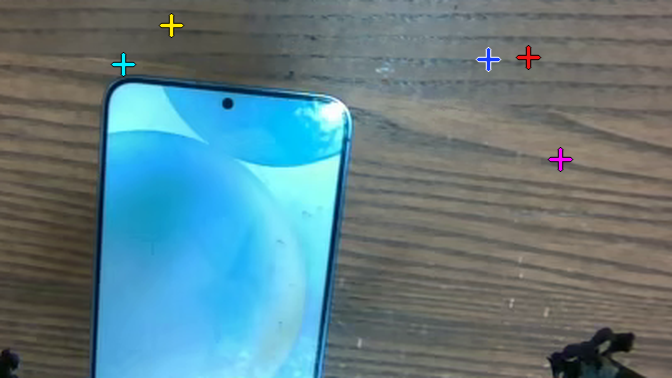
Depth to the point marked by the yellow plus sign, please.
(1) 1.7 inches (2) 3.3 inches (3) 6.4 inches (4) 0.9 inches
3
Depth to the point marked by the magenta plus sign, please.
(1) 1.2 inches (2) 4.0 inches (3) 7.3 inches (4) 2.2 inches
3
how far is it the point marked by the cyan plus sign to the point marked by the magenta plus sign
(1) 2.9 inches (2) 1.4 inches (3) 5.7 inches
3
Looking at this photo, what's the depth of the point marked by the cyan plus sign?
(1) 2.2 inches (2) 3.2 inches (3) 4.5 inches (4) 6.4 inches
4
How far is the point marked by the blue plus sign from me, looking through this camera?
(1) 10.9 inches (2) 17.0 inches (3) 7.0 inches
3
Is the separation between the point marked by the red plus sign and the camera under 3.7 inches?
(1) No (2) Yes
1
